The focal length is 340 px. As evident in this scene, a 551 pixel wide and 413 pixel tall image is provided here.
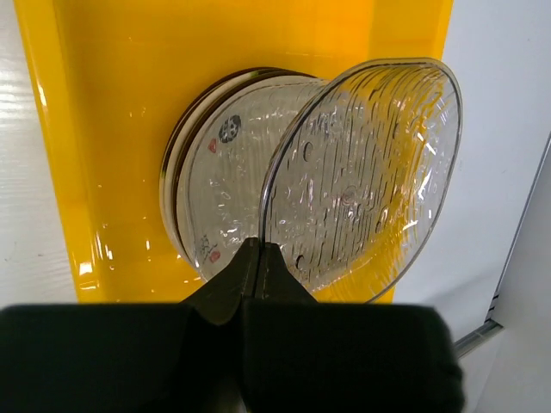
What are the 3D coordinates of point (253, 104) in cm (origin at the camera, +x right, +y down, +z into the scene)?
(-1.3, -6.1, 19.5)

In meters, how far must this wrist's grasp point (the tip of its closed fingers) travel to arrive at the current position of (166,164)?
0.082

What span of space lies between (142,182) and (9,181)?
0.069 metres

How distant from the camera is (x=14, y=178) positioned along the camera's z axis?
7.16 inches

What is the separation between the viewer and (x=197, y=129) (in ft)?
0.610

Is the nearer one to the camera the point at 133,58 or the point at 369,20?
the point at 133,58

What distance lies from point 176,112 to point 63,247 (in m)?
0.109

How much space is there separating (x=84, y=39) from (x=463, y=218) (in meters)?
0.477

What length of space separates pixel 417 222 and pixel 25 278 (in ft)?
0.819

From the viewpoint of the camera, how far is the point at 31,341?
32mm

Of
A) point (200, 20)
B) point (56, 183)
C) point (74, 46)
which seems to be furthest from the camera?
point (200, 20)

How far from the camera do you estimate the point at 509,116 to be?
0.441m

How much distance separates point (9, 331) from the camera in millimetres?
33

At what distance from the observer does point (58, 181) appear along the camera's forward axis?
0.142 m

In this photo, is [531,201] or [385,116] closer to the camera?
[385,116]

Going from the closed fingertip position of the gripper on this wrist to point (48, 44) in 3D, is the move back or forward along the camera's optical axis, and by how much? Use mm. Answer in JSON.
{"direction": "back", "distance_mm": 25}

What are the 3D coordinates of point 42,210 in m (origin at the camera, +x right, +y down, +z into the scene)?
(-0.135, 0.000, 0.194)

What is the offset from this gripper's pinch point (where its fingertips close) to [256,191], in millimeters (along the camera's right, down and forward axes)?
(-6, -28, 65)

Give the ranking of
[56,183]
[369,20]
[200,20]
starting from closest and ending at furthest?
[56,183] → [200,20] → [369,20]

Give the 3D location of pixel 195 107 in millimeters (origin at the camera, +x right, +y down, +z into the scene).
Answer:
(-46, -58, 191)

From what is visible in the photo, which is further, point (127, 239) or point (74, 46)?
point (127, 239)

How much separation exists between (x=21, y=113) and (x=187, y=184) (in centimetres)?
9.2

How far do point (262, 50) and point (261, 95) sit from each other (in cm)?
5.5

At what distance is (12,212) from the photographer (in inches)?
7.34

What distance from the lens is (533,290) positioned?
2.158 ft

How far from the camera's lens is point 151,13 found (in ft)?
0.618

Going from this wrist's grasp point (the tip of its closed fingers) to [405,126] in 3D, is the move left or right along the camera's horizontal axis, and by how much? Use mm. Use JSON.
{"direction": "right", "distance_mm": 84}
